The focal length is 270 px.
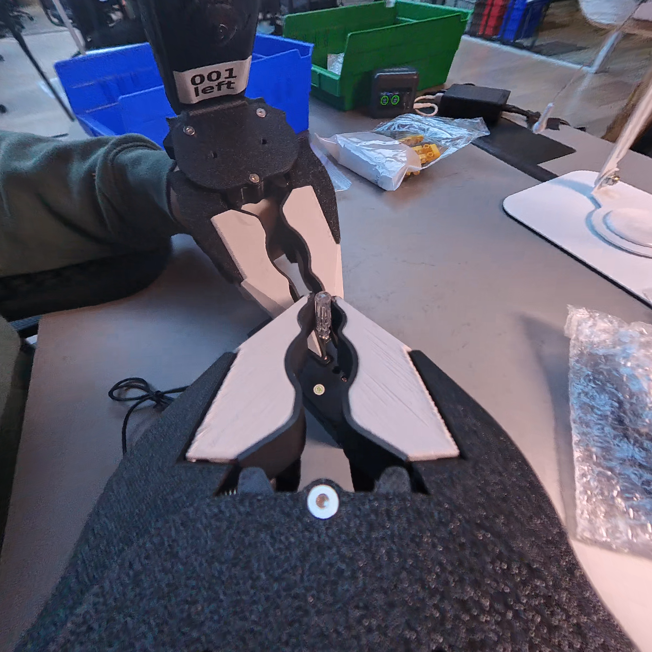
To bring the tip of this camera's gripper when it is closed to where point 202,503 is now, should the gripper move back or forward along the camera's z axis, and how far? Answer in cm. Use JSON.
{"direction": "back", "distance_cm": 10.1}

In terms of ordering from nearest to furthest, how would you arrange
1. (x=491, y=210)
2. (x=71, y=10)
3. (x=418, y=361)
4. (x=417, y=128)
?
1. (x=418, y=361)
2. (x=491, y=210)
3. (x=417, y=128)
4. (x=71, y=10)

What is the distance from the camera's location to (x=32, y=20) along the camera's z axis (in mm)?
3483

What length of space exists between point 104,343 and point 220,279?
0.361ft

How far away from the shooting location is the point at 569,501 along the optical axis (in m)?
0.16

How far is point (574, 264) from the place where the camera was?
0.27 meters

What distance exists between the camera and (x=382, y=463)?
2.67 inches

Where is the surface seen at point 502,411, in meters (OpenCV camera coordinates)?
(0.123, 0.060, 0.191)

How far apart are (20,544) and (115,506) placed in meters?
0.19

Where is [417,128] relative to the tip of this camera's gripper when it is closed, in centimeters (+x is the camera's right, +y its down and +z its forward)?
(13.1, -26.7, 23.6)

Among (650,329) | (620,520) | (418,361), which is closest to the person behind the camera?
(418,361)

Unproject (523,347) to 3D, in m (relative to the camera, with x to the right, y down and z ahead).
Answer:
(0.158, 0.017, 0.219)

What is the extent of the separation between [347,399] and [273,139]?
0.17 metres

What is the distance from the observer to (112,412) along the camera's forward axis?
0.649 ft

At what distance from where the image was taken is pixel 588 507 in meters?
0.15

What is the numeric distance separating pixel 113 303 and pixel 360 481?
0.27m

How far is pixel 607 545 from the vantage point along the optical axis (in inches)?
5.72

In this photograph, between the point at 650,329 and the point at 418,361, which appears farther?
the point at 650,329

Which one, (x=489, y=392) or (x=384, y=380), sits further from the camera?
(x=489, y=392)

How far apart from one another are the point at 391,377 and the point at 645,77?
2827mm

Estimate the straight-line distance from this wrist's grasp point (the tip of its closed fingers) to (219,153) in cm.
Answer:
10.5

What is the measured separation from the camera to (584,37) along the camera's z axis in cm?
343.6

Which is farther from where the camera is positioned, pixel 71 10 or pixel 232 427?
pixel 71 10

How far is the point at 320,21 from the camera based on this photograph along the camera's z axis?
1.785 feet

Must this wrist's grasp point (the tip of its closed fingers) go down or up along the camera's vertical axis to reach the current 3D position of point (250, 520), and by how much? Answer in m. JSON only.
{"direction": "down", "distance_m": 0.049}

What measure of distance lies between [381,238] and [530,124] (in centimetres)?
39.9

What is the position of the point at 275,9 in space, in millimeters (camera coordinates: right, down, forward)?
(-435, -2713, 2343)
